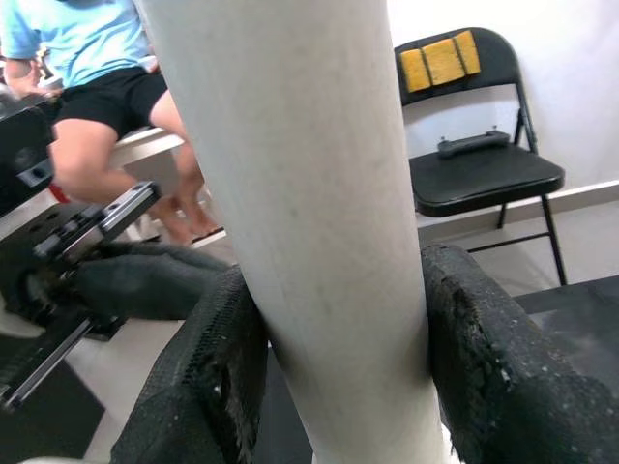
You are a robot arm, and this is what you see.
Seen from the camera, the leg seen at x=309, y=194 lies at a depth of 6 cm.
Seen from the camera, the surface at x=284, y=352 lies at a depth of 8 cm.
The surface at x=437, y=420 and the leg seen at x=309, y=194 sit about 7 cm from each other.
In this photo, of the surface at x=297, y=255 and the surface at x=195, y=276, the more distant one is the surface at x=195, y=276.
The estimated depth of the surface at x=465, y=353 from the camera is 6 cm.
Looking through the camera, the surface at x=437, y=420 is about 9 cm away.
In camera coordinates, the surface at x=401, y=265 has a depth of 7 cm.
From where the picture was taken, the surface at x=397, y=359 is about 7 cm away.
